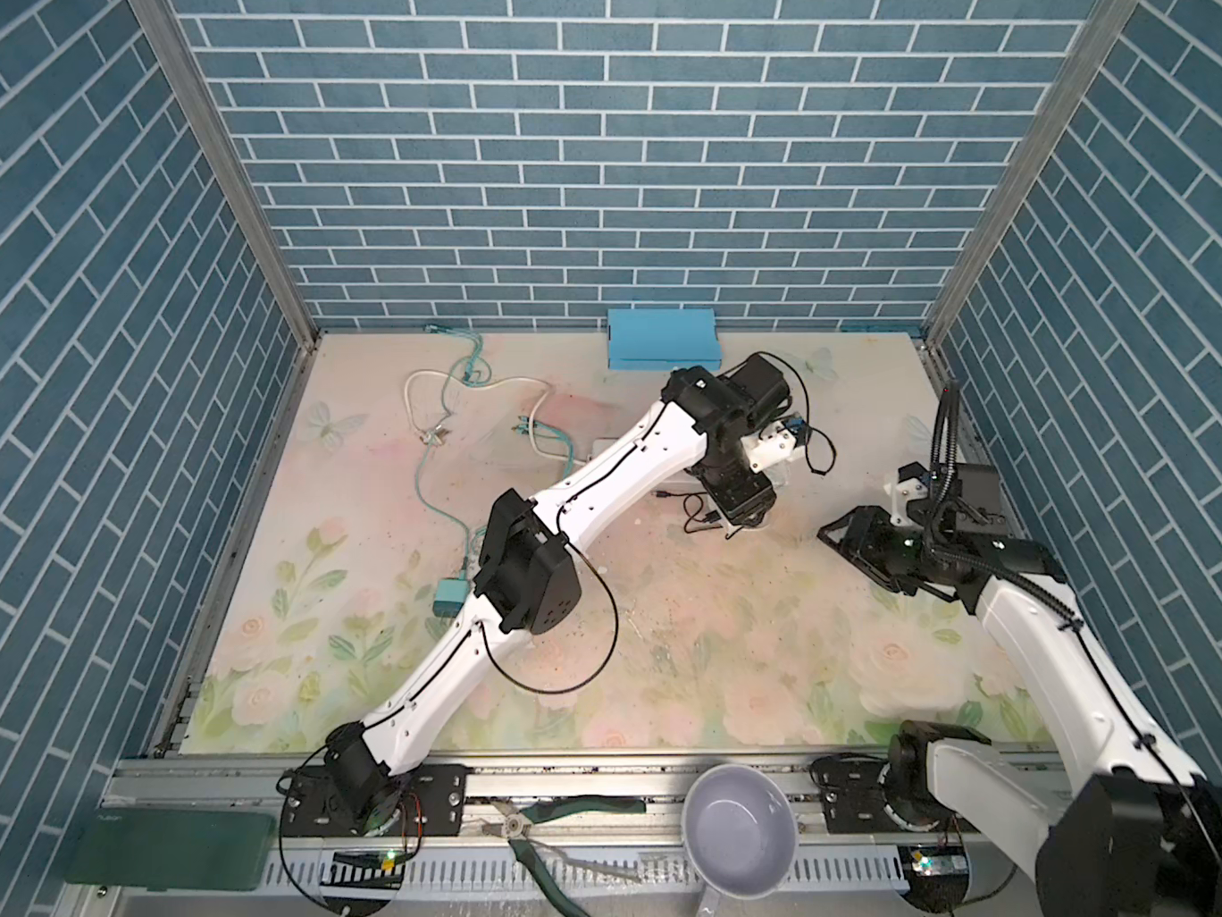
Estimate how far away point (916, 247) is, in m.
1.14
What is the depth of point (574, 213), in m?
1.08
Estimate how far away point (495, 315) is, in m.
1.25
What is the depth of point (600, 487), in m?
0.61
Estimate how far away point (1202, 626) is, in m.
0.72
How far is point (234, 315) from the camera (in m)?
1.04
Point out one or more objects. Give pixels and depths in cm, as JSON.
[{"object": "dark green board", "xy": [156, 848], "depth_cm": 69.5}, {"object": "green handled pliers", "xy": [514, 824], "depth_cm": 72.5}, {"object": "grey bowl", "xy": [740, 825], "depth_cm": 73.1}]
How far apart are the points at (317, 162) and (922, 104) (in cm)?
90.0
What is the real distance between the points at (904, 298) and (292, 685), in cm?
117.6
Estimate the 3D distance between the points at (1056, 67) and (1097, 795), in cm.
91.7
